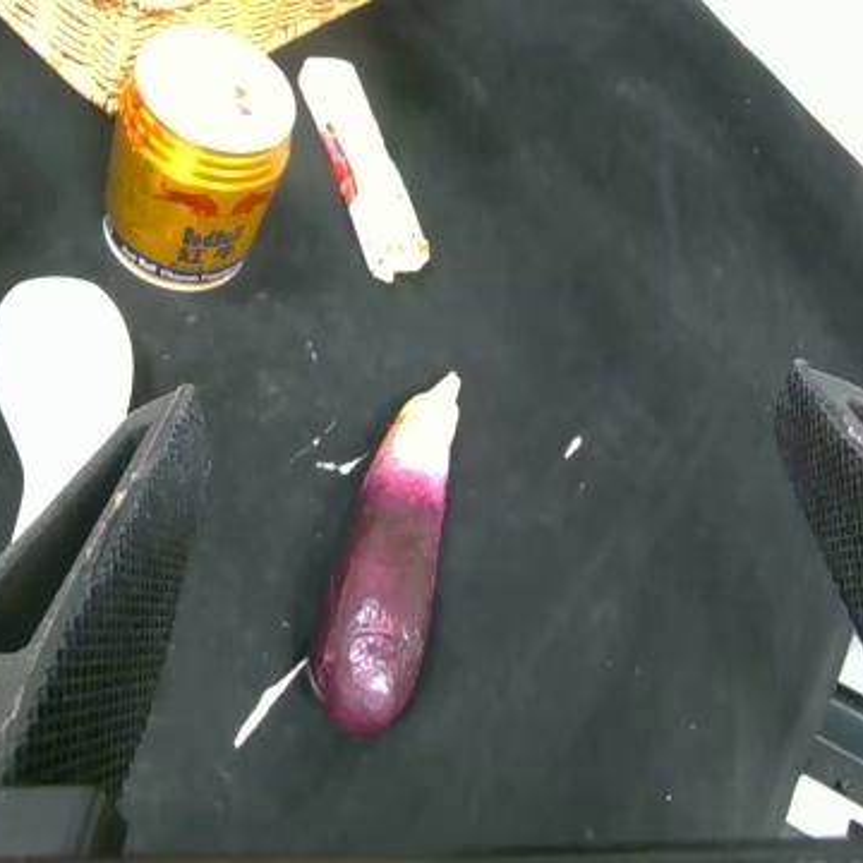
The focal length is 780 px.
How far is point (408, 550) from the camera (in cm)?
29.5
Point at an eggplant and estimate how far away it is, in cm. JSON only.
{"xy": [389, 566], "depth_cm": 28.9}
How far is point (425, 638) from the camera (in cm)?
29.0
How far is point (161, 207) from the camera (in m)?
0.29
